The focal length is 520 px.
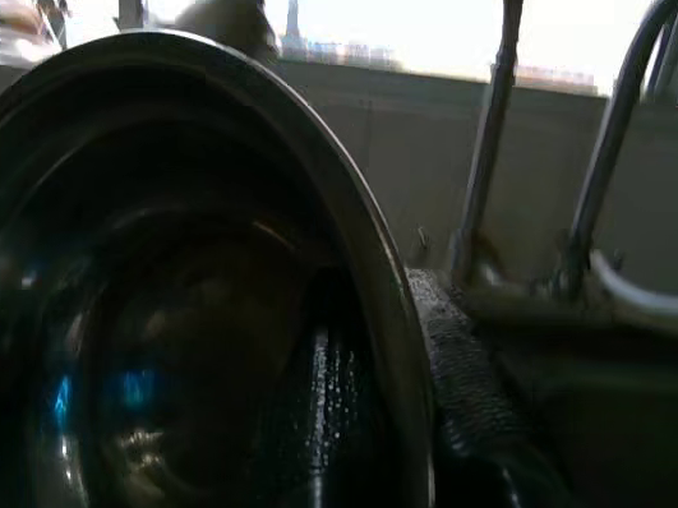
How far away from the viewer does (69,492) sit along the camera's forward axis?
13.5cm

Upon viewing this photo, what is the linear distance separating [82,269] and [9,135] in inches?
1.59

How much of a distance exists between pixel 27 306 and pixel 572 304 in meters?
0.385

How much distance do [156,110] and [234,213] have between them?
0.098 feet

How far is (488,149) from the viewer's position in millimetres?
390

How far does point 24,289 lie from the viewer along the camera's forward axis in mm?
134

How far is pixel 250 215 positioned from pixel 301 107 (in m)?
0.057

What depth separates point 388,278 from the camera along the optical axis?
0.065m

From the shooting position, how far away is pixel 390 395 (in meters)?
0.063

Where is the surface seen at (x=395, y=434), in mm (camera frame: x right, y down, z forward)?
(7, 22, 63)

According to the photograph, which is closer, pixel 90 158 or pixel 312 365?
pixel 312 365

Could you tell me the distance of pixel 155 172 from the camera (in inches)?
4.95

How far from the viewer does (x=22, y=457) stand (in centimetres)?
13.4

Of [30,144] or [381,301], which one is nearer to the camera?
[381,301]

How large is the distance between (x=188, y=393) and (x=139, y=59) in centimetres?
8.4

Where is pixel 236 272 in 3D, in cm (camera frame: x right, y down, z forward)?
(-2.6, 0.5, 13.0)

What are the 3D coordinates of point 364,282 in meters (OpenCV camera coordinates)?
(0.003, 0.004, 0.066)

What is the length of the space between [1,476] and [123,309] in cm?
5.0

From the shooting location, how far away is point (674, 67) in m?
0.528

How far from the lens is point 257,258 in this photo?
0.416ft

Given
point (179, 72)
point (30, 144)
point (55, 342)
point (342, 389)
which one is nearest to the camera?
point (342, 389)

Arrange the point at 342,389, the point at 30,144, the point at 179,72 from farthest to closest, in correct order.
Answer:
the point at 30,144 → the point at 179,72 → the point at 342,389

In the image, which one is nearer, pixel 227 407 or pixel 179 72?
pixel 179 72
